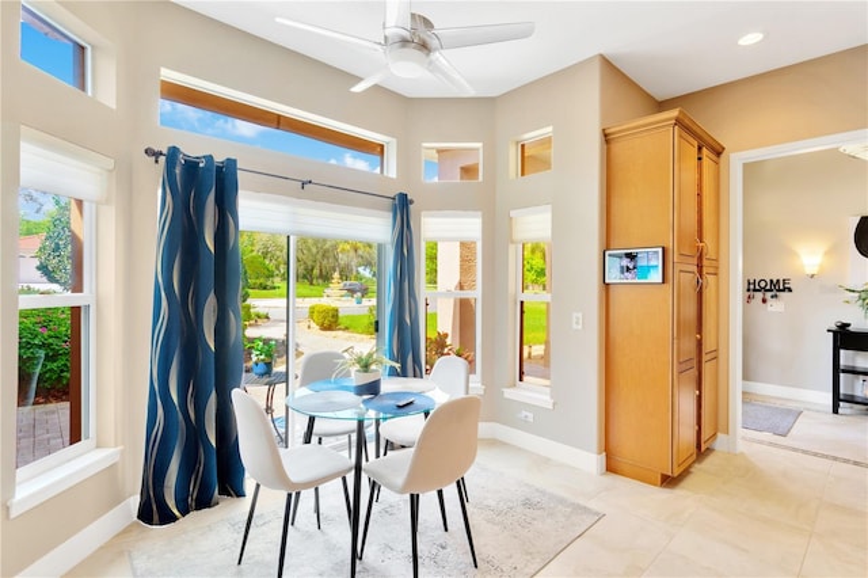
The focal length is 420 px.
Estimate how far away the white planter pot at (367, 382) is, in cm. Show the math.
Opposite edges: (353, 382), (381, 382)
Physical span: about 16.5 cm
Apparent span = 381 - 353 = 28 px
Depth = focal length * physical span / apparent span = 420 * 16.5 / 28 = 247.5 cm
